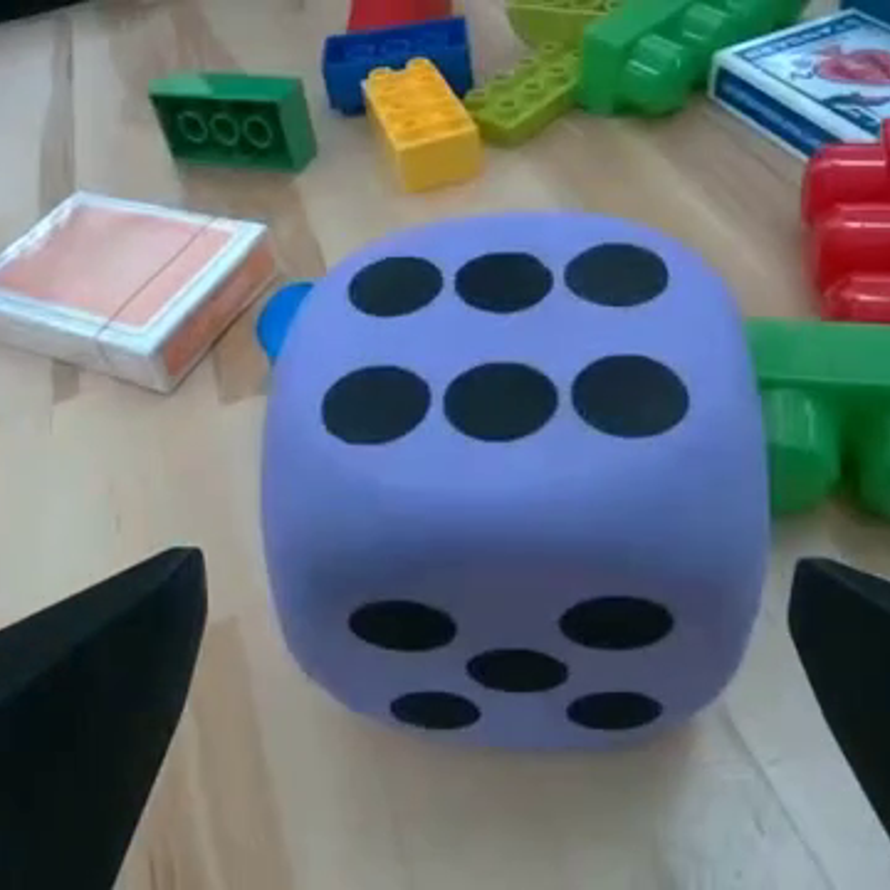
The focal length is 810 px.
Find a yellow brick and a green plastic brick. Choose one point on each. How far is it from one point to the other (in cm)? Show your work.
Yellow brick: at (428, 132), depth ≈ 30.0 cm
Green plastic brick: at (888, 396), depth ≈ 17.9 cm
Difference in the image plane ≈ 14.7 cm
Depth difference = 30.0 - 17.9 = 12.1 cm
Distance = sqrt(difference in the image plane^2 + depth difference^2) = sqrt(14.7^2 + 12.1^2) = 19.0 cm
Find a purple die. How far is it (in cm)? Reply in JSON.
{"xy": [515, 466], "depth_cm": 10.7}
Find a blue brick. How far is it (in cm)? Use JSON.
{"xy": [362, 50], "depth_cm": 34.7}
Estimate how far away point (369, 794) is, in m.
0.165
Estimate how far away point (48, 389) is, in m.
0.262
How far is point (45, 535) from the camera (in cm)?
22.2
